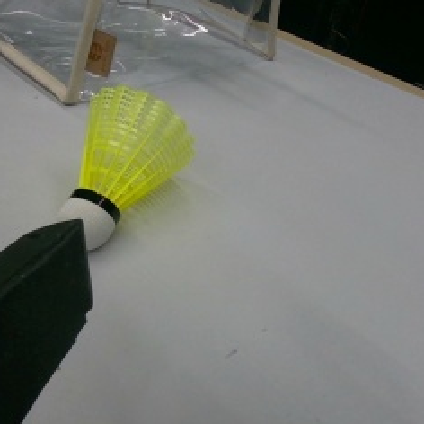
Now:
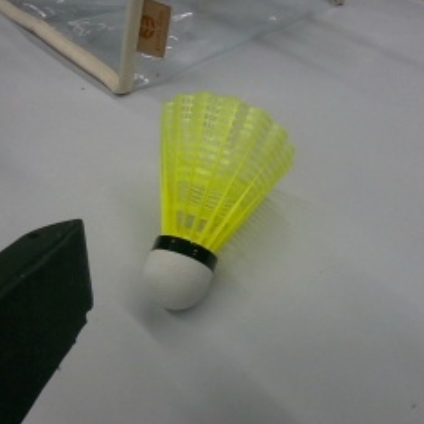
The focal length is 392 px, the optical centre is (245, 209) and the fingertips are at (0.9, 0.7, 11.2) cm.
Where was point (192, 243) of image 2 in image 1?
[99, 194]
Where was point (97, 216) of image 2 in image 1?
[30, 185]
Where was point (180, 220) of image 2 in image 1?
[93, 178]
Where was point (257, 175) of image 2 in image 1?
[159, 151]
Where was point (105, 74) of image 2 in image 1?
[56, 87]
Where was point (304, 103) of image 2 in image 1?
[223, 123]
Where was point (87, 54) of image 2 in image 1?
[43, 71]
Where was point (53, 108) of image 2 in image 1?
[6, 109]
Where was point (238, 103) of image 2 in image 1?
[147, 95]
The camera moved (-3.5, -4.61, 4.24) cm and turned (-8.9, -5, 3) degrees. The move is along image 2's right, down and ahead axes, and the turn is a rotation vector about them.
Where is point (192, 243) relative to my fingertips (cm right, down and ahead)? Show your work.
Match in image 1: (99, 194)
Lens distortion: small
Corrected for the turn = (99, 194) rotated by (8.9, 5, -3) degrees = (133, 140)
Shift in y = 140 - 243 = -103 px
Pixels from centre = 140 - 209 = -69 px
Depth = (focal length * move down - pixels from centre * move ahead) / shift = (392 * (-4.61) - (-69) * 4.24) / (-103) = (-1807.12 - (-292.56)) / (-103) = -1514.56 / (-103) = 14.7 cm
Right of the camera = (x - centre x) * depth / focal length = (192 - 245) * 14.7 / 392 = -2.0 cm
Down from the camera = (y - centre y) * depth / focal length = (243 - 209) * 14.7 / 392 = 1.3 cm
Offset = (right, down, depth) - fingertips = (-2.0, 1.3, 14.7) - (0.9, 0.7, 11.2) = (-2.9, 0.6, 3.5) cm
Between the fingers? no
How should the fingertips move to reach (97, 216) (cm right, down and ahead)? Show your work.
Match in image 1: (30, 185)
Lens distortion: small
Corrected for the turn = (30, 185) rotated by (8.9, 5, -3) degrees = (67, 135)
Shift in y = 135 - 216 = -81 px
Pixels from centre = 135 - 209 = -74 px
Depth = (focal length * move down - pixels from centre * move ahead) / shift = (392 * (-4.61) - (-74) * 4.24) / (-81) = (-1807.12 - (-313.76)) / (-81) = -1493.36 / (-81) = 18.4 cm
Right of the camera = (x - centre x) * depth / focal length = (97 - 245) * 18.4 / 392 = -6.9 cm
Down from the camera = (y - centre y) * depth / focal length = (216 - 209) * 18.4 / 392 = 0.3 cm
Offset = (right, down, depth) - fingertips = (-6.9, 0.3, 18.4) - (0.9, 0.7, 11.2) = (-7.8, -0.4, 7.2) cm
Between the fingers? no
